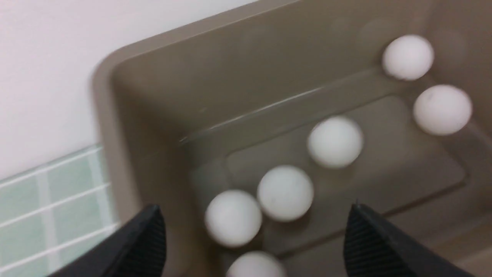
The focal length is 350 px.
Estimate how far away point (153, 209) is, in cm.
11.0
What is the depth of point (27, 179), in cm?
30.0
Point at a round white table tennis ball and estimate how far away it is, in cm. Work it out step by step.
Position in the image: (443, 109)
Endpoints: (443, 84), (443, 135)
Apparent size = 135 - 84 = 51 px
Physical size ~ 4.2 cm
Distance = focal length * physical size / apparent size = 350 * 4.2 / 51 = 28.8 cm
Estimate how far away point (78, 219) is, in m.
0.276
